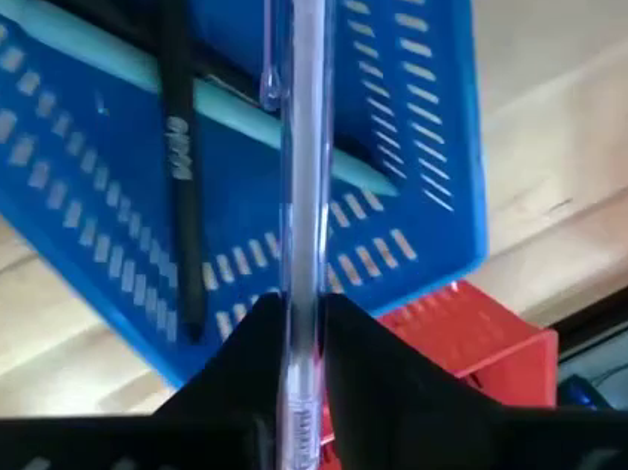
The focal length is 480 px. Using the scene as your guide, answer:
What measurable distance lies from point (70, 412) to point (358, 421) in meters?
0.21

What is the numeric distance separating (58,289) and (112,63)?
9.7cm

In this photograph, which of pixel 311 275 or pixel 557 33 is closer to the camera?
pixel 311 275

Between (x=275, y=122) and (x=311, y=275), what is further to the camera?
(x=275, y=122)

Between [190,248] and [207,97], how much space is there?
2.10 inches

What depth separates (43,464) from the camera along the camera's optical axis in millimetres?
33

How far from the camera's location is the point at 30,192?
0.376 ft

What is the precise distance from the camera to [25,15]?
120 millimetres

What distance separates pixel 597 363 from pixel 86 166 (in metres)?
0.35

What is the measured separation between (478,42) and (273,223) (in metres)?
0.10

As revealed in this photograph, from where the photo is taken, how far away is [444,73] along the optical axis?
0.414 feet

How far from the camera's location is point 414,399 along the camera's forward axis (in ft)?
0.21

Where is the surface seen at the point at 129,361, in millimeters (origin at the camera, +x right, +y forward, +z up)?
(-88, 220, -60)

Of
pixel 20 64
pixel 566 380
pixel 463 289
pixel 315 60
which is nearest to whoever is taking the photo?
pixel 315 60

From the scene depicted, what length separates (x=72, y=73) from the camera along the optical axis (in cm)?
13.5

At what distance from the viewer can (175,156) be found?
0.15 metres

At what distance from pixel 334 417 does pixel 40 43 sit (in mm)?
125

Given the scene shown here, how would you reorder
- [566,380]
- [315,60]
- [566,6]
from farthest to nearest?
[566,380] → [566,6] → [315,60]

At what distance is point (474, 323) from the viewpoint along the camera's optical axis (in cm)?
24.8

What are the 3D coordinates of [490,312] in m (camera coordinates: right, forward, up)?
(0.087, 0.249, -0.038)

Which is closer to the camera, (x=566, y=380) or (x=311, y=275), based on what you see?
(x=311, y=275)

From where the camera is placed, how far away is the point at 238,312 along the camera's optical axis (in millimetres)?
182

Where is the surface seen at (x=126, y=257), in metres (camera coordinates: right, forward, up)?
(-0.064, 0.158, -0.008)
